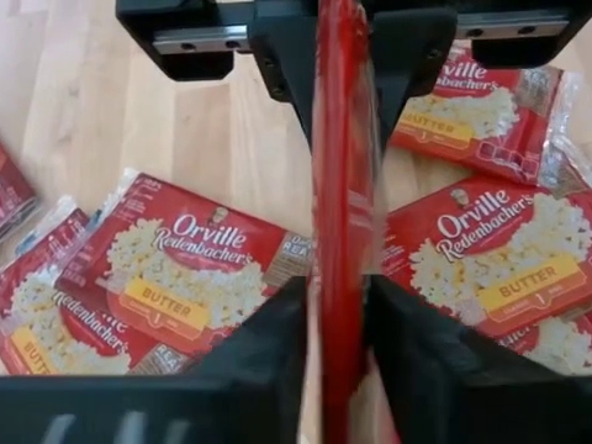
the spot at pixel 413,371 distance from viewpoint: 74 mm
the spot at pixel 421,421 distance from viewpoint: 71 mm
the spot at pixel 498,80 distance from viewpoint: 287 mm
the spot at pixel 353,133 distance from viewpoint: 99 mm
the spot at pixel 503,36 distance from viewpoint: 157 mm
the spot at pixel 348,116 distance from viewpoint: 97 mm
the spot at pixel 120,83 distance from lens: 357 mm
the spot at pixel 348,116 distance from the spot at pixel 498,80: 246 mm
